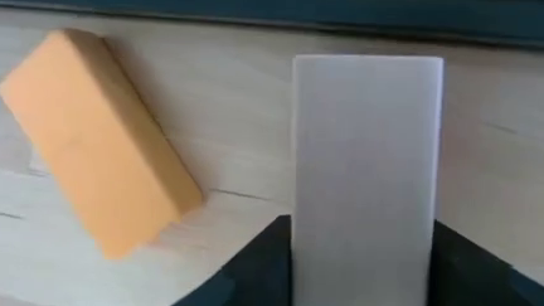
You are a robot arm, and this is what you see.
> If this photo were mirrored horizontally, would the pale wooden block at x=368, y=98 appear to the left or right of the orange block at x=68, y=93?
left
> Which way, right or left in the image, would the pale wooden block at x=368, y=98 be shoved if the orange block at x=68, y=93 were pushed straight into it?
right
